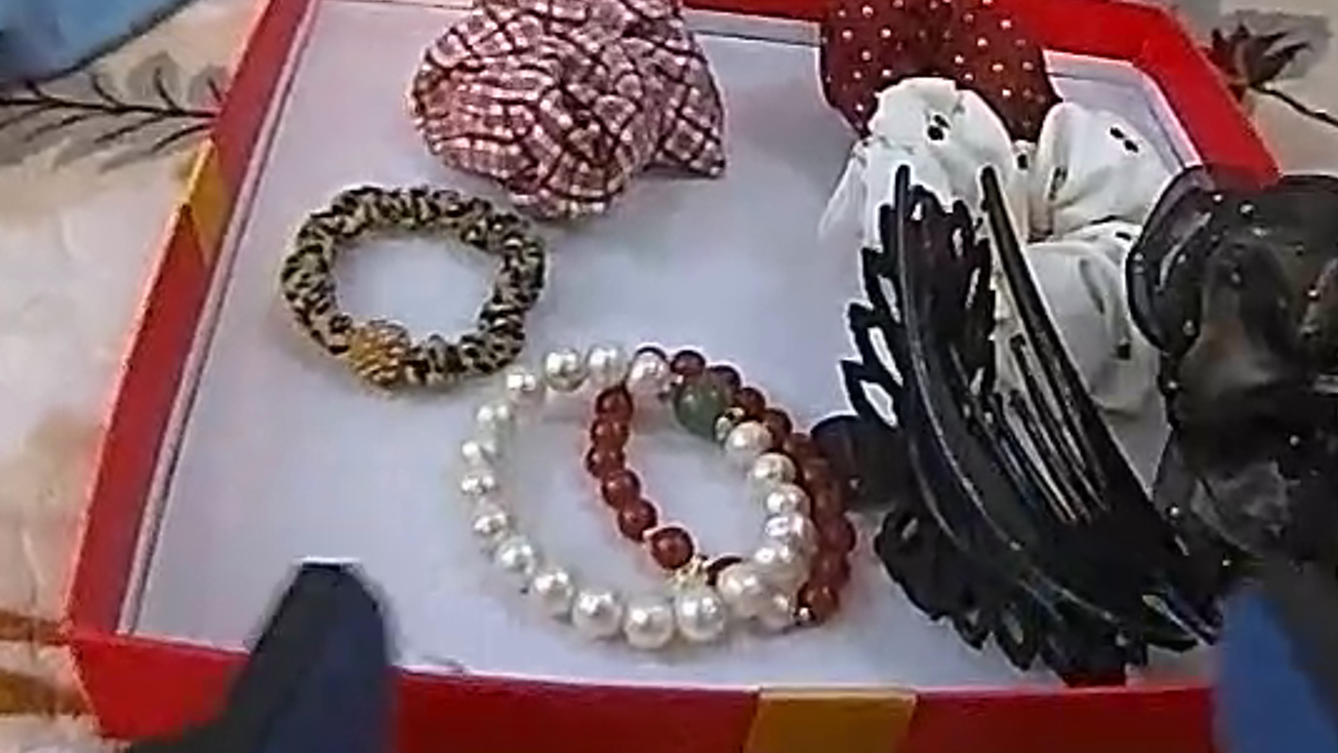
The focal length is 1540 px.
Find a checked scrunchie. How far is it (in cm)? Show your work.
Location: (576, 93)
Endpoints: (421, 135), (699, 46)
Size in pixels = √((699 − 421)² + (135 − 46)²) = 292 px
True size ≈ 7.2 cm
Depth = focal length × true size / size in pixels = 1540 × 7.2 / 292 = 38.0 cm
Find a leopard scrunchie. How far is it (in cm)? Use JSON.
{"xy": [418, 286], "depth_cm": 32.6}
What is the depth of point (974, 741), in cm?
24.3
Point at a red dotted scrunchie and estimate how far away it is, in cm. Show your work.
Location: (939, 43)
Endpoints: (820, 52), (1043, 56)
Size in pixels = √((1043 − 820)² + (56 − 52)²) = 223 px
True size ≈ 5.7 cm
Depth = focal length × true size / size in pixels = 1540 × 5.7 / 223 = 39.4 cm
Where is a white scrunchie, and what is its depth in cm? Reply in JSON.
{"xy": [1089, 193], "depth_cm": 35.3}
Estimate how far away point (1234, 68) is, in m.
0.504
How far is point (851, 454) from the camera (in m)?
0.298
